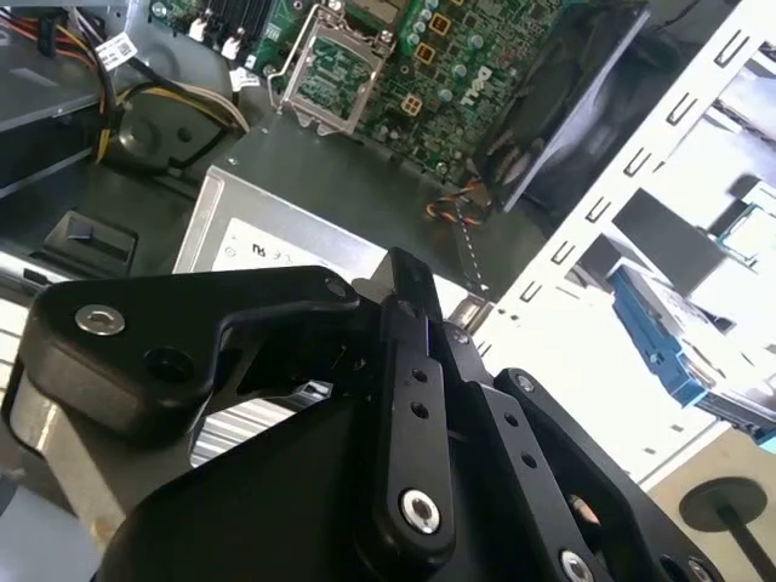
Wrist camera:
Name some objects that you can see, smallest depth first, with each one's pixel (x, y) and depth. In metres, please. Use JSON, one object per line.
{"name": "cable bundle", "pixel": [78, 36], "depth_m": 0.280}
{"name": "cable bundle", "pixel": [448, 207], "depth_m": 0.302}
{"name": "green motherboard", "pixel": [452, 67], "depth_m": 0.310}
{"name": "black round base", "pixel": [699, 508], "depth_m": 1.870}

